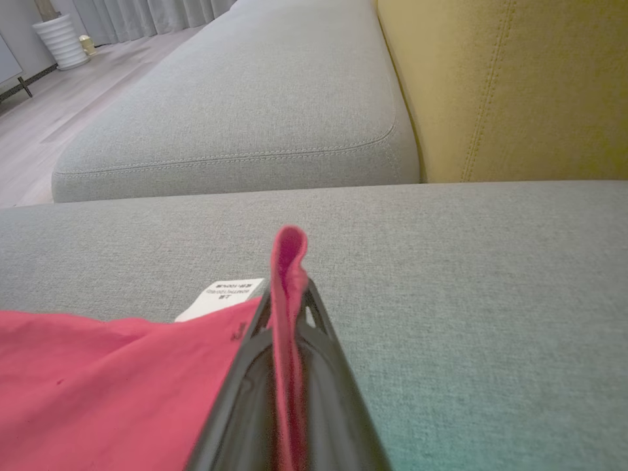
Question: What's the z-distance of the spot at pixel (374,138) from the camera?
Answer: The spot at pixel (374,138) appears at a camera distance of 421 millimeters.

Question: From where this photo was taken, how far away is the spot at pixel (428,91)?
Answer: The camera sees the spot at pixel (428,91) at a depth of 432 millimeters.

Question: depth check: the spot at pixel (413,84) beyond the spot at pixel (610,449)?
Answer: yes

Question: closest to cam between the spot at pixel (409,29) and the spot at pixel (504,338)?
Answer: Looking at the spot at pixel (409,29) and the spot at pixel (504,338), the camera sits closer to the spot at pixel (504,338).

